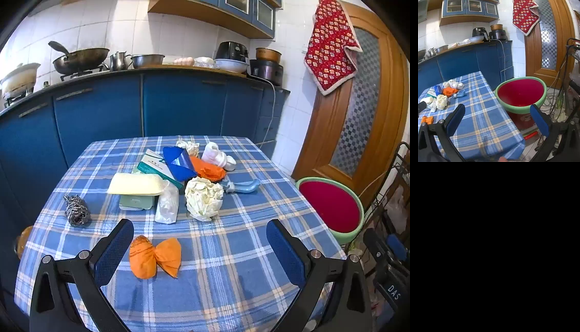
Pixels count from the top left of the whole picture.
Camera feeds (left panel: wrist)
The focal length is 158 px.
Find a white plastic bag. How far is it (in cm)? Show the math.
Location: (168, 204)
Edges: (158, 200), (179, 204)
Span in pixels = √((179 - 158)² + (204 - 200)²) = 21 px
Real span ≈ 3.2 cm
Distance from the camera = focal length × real span / span in pixels = 158 × 3.2 / 21 = 24.1 cm
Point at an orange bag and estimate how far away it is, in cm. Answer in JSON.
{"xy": [207, 169], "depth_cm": 30.2}
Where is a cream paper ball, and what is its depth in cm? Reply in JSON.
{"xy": [204, 197], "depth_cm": 22.8}
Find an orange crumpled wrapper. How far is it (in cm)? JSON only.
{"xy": [155, 256], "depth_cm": 16.4}
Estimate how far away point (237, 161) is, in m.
0.399
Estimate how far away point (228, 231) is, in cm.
22.2
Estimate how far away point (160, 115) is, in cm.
66.3
